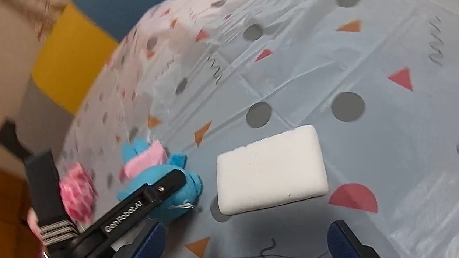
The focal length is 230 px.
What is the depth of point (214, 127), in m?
0.268
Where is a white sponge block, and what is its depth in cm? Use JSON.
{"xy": [271, 171], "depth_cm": 17.8}
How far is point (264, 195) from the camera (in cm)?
17.8
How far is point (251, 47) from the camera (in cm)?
28.0
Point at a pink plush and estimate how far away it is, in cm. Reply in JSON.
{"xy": [78, 191], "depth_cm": 35.2}
